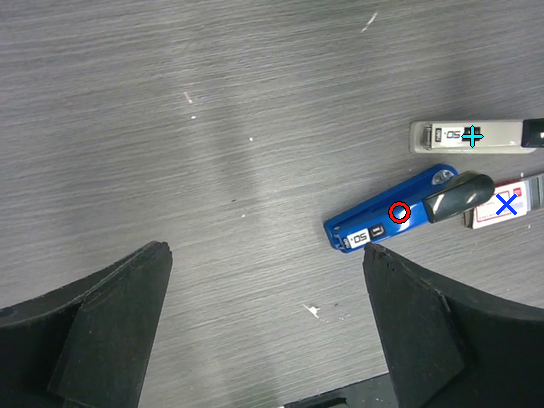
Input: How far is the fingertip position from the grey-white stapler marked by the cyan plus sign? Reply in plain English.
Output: Around 10.2 in to the grey-white stapler marked by the cyan plus sign.
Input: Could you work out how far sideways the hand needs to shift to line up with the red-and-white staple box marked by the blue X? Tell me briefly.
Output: 10.1 in to the right or so.
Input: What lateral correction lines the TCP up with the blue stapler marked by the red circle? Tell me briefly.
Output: Should be 4.7 in to the right.
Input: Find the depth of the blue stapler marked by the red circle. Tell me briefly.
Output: 11.8 in, roughly.
